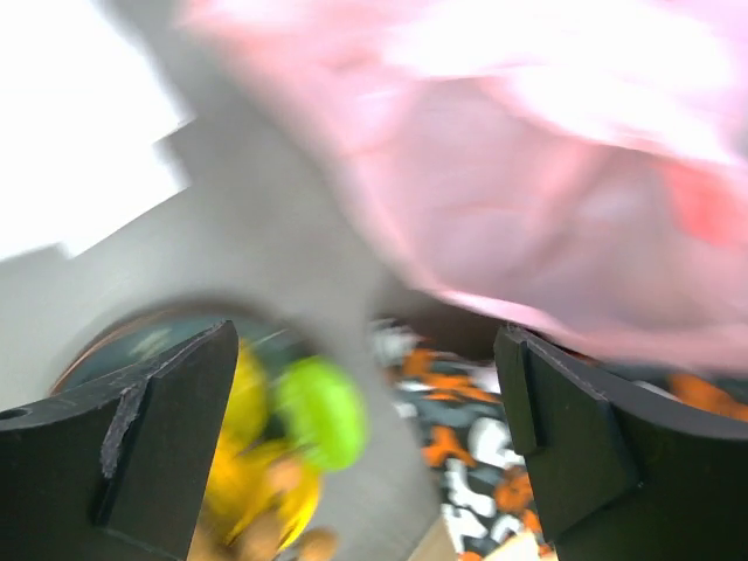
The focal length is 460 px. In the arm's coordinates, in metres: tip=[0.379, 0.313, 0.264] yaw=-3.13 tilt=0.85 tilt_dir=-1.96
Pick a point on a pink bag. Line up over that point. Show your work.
Pink bag: pixel (479, 158)
Going straight down, the gripper lands at: (251, 271)
Gap right in the picture ≈ 0.191 m
Gap up in the picture ≈ 0.097 m
Picture right, in the arm's axes = (cos(yaw), sin(yaw)) = (cos(-3.13), sin(-3.13)) = (-1.000, -0.012)
Picture up, in the arm's axes = (-sin(yaw), cos(yaw)) = (0.012, -1.000)
Move = gap right × picture right + gap up × picture up = 0.191 × (-1.000, -0.012) + 0.097 × (0.012, -1.000) = (-0.190, -0.099) m
Goal = tip + move = (0.379, 0.313) + (-0.190, -0.099) = (0.189, 0.214) m
Length of the move = √((-0.190)² + (-0.099)²) = 0.214 m
Lined up before moving (within 0.02 m)? 0.214 ≥ 0.02, so no
